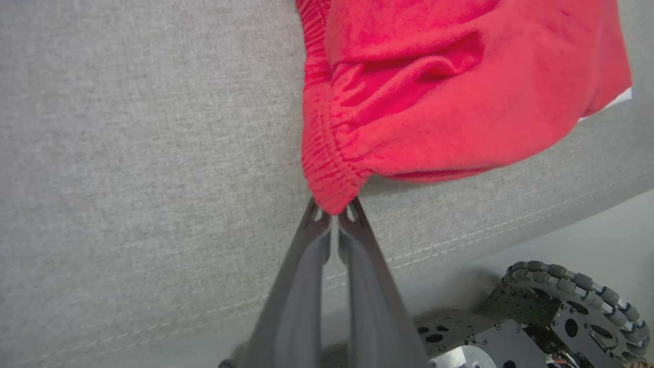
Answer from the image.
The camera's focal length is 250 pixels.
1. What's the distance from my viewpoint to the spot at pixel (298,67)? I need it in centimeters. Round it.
13 centimeters, roughly.
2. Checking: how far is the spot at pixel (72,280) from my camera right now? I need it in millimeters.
Maybe 99 millimeters.
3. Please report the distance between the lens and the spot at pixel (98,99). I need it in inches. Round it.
4 inches.
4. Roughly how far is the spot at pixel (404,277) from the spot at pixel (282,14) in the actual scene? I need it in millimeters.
Around 156 millimeters.
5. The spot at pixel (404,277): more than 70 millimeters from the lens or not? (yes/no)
yes
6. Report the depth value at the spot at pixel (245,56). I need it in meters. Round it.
About 0.12 meters from the camera.
